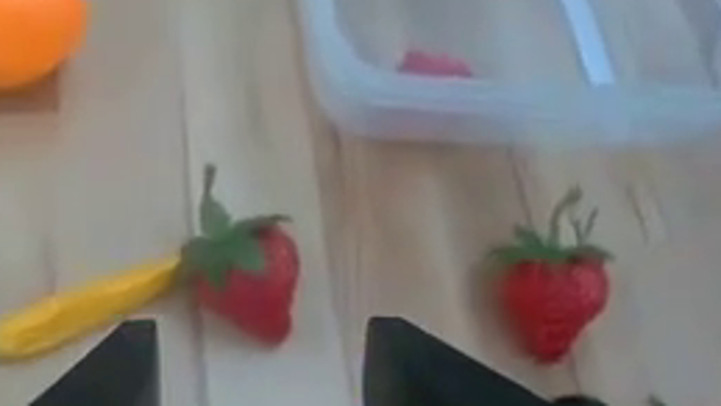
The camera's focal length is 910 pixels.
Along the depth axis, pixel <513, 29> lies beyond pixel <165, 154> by 7.9 cm.
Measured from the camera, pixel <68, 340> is 25.9 cm away.
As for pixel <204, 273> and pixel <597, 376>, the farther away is pixel <597, 376>.
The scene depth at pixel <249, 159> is 31.0 cm.
